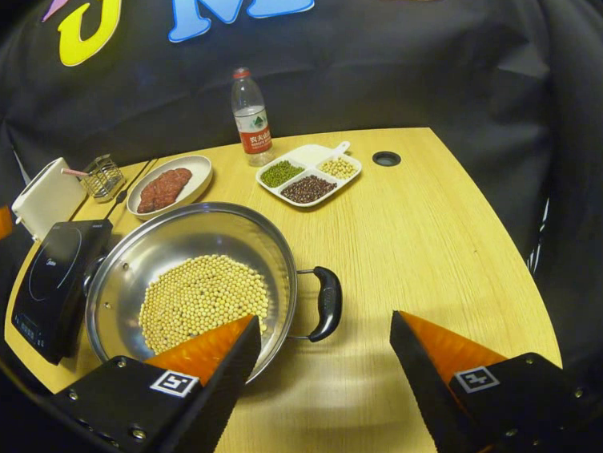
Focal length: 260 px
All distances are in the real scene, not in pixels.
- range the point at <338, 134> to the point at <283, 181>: 23cm
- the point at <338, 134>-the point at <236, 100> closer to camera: The point at <236, 100>
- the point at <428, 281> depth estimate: 26cm
